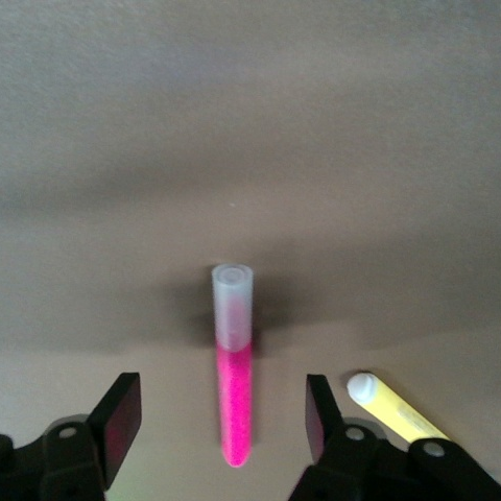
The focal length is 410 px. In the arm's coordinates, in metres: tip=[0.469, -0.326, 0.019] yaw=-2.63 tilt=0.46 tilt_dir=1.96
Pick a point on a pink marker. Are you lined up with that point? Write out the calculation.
Pink marker: pixel (234, 402)
Going straight down, the gripper lands at: (226, 371)
Gap right in the image ≈ 0.003 m
Gap up in the image ≈ -0.022 m
Image right, in the arm's axes = (cos(yaw), sin(yaw)) = (cos(-2.63), sin(-2.63)) = (-0.872, -0.490)
Image up, in the arm's axes = (-sin(yaw), cos(yaw)) = (0.490, -0.872)
Move = gap right × image right + gap up × image up = 0.003 × (-0.872, -0.490) + (-0.022) × (0.490, -0.872) = (-0.013, 0.018) m
New position = tip + move = (0.469, -0.326) + (-0.013, 0.018) = (0.456, -0.308) m
Distance to move = √((-0.013)² + 0.018²) = 0.022 m
Lined up (within 0.02 m)? 0.022 ≥ 0.02, so no
